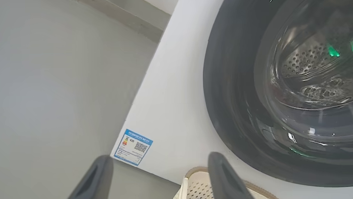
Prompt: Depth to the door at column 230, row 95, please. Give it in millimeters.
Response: 401 millimeters or so.

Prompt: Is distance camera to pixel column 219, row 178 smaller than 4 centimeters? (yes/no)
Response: No.

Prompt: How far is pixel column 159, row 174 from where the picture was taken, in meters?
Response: I'd estimate 0.586 meters.

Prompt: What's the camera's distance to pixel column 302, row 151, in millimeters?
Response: 455 millimeters from the camera.

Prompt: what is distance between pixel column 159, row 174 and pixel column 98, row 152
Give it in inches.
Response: Roughly 6.3 inches in a straight line.

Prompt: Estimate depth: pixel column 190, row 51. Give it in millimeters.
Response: Looks like 398 millimeters.

